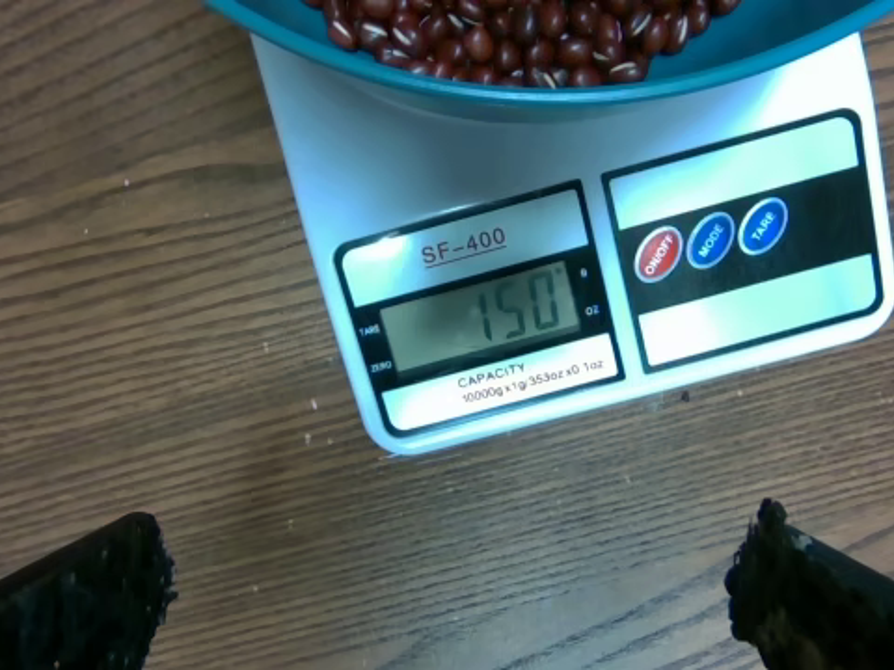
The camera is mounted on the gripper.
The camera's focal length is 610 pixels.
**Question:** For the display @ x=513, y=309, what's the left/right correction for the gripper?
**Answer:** 14 mm to the right

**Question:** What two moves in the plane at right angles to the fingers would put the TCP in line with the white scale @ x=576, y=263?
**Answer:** 31 mm to the right; 18 mm up

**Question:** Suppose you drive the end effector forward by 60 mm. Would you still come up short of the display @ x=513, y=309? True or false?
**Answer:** true

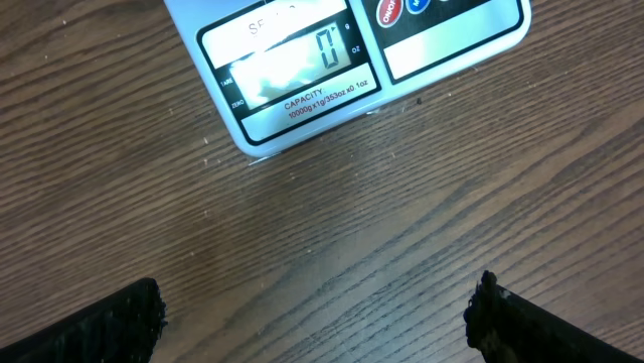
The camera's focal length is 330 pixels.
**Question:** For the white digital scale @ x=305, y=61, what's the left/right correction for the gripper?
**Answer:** 7 mm to the left

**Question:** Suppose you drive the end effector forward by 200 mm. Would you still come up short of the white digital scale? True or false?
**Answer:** false

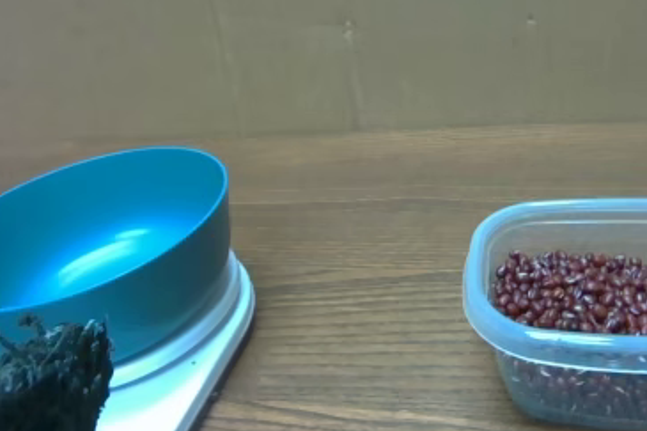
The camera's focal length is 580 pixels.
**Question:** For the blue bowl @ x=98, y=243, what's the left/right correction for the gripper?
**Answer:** 210 mm to the left

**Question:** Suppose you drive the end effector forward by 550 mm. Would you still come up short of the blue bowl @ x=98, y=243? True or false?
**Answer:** false

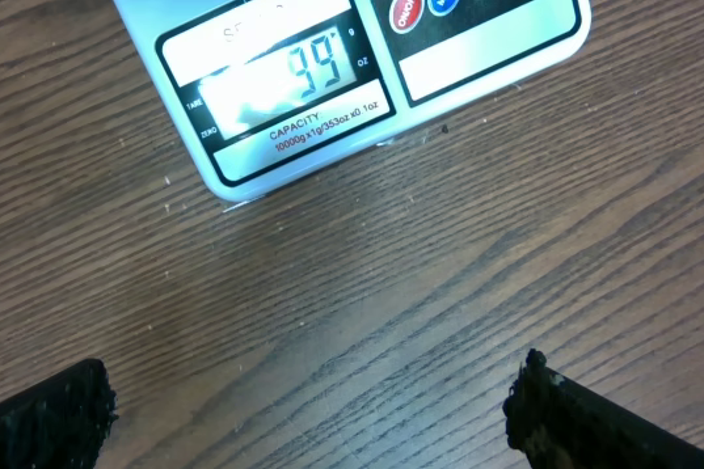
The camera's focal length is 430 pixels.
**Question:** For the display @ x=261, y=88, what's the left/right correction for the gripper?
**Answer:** 20 mm to the left

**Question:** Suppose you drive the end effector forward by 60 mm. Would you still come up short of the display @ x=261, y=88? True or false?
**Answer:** true

